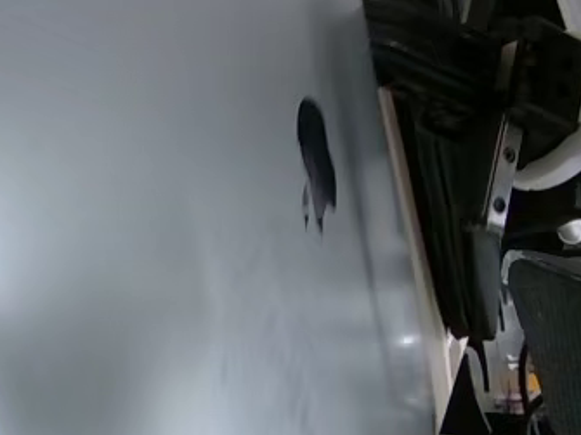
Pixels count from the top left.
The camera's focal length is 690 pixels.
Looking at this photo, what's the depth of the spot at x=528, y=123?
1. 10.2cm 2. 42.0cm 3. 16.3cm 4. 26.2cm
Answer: 4
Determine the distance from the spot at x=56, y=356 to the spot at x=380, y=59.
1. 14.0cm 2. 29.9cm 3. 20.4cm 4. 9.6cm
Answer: 3
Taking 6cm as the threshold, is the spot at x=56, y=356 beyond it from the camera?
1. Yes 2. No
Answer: 1
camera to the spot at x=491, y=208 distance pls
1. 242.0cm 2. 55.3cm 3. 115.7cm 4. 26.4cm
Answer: 4
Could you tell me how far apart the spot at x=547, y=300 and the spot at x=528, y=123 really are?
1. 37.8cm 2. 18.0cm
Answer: 2
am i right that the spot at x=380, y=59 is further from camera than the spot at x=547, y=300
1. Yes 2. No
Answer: 1
